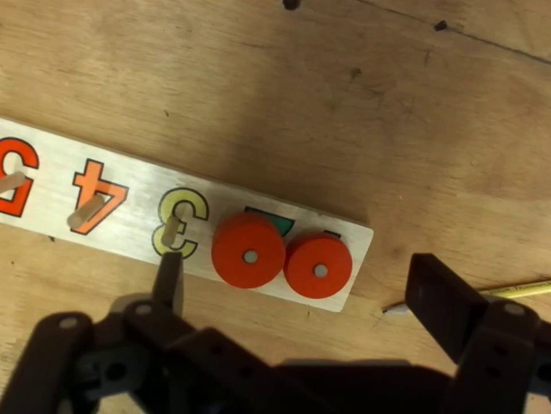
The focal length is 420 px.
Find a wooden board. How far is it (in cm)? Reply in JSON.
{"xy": [139, 201], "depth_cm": 22.2}
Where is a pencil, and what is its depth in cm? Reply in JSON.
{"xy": [536, 286], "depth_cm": 24.4}
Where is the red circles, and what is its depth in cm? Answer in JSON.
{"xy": [235, 256], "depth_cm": 20.5}
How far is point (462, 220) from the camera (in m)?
0.24
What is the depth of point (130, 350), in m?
0.11
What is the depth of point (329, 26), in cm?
20.9
